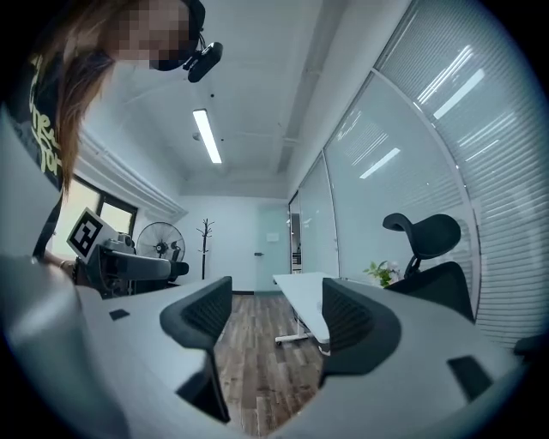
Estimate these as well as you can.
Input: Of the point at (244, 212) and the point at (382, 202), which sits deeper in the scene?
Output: the point at (244, 212)
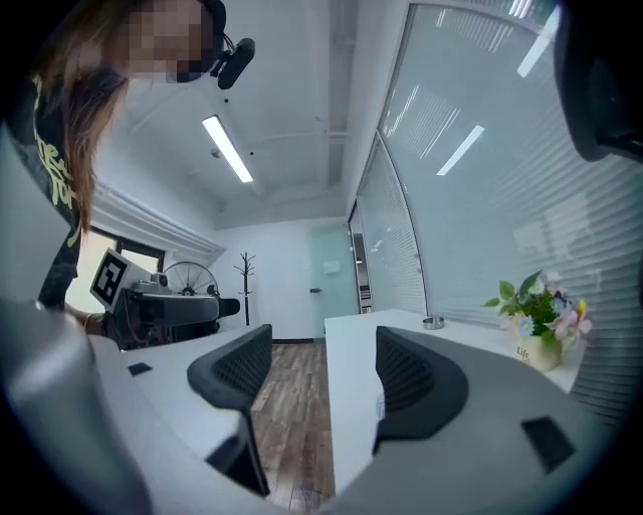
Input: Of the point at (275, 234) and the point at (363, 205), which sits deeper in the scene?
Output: the point at (275, 234)
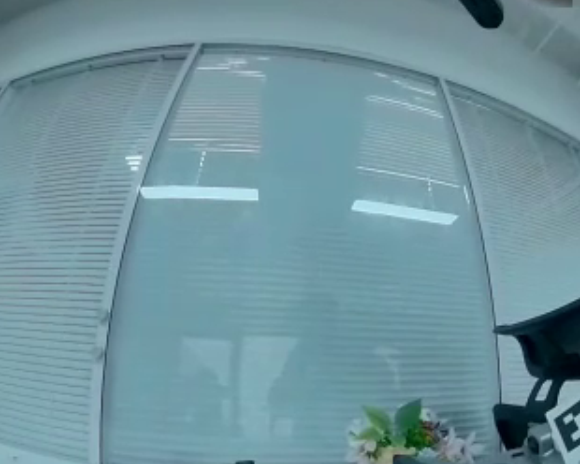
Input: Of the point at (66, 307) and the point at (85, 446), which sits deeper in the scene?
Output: the point at (66, 307)
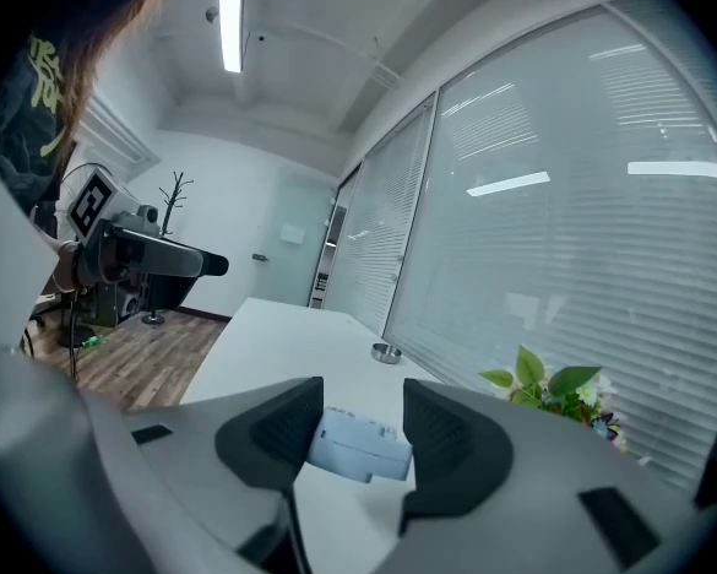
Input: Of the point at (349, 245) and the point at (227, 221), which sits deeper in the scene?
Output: the point at (227, 221)
